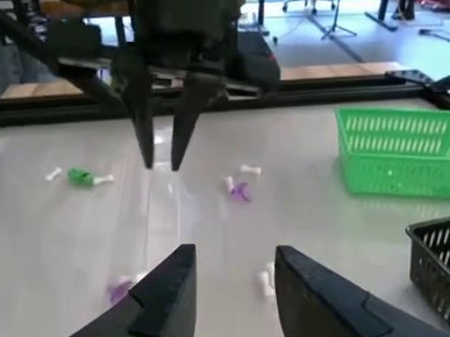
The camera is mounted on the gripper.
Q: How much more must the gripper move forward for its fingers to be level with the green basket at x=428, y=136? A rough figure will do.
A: About 36 centimetres.
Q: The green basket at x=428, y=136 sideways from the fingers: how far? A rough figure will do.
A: 26 centimetres right.
